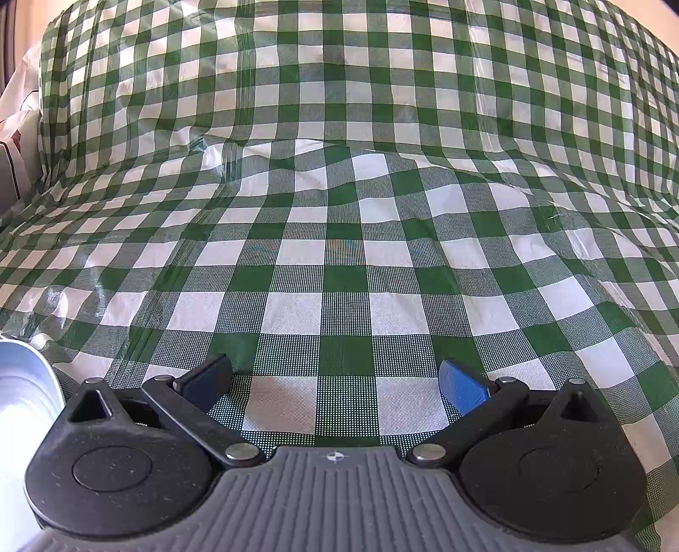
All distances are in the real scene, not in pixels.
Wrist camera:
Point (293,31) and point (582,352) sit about 0.47 metres from each other.
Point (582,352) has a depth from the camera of 0.14 metres.
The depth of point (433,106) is 0.36 metres.
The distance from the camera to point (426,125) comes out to 0.37 metres.
